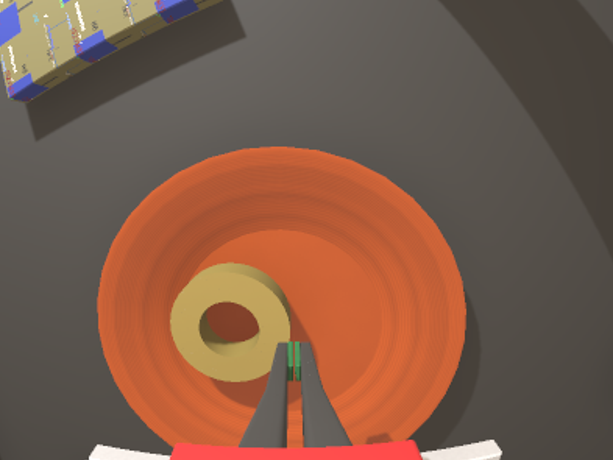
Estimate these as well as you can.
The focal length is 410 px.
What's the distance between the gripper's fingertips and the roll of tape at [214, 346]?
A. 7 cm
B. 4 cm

A

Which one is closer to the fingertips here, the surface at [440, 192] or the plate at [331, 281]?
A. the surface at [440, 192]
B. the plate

B

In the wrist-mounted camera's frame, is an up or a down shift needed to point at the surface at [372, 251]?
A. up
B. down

A

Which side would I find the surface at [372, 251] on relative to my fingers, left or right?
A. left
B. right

B

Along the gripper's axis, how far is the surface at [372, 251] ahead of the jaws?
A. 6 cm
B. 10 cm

A

